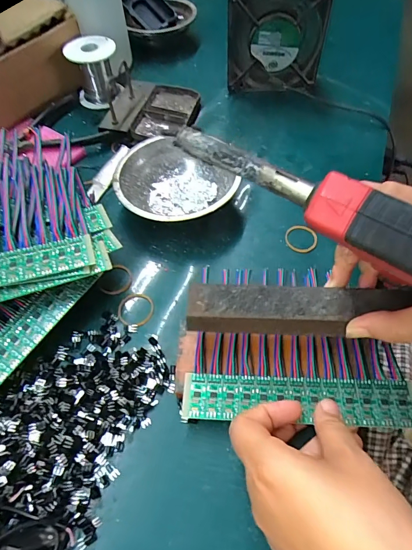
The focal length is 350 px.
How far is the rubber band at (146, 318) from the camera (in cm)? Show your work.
Edges: (117, 310), (154, 310)
Physical size ≈ 3.3 cm
Size in the image = 154 - 117 = 37 px
Distance from the camera = focal length × physical size / size in the image = 350 × 3.3 / 37 = 31.2 cm
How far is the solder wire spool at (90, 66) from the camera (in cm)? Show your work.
Edges: (90, 35), (90, 109)
Physical size ≈ 9.9 cm
Size in the image = 109 - 35 = 74 px
Distance from the camera = focal length × physical size / size in the image = 350 × 9.9 / 74 = 46.8 cm
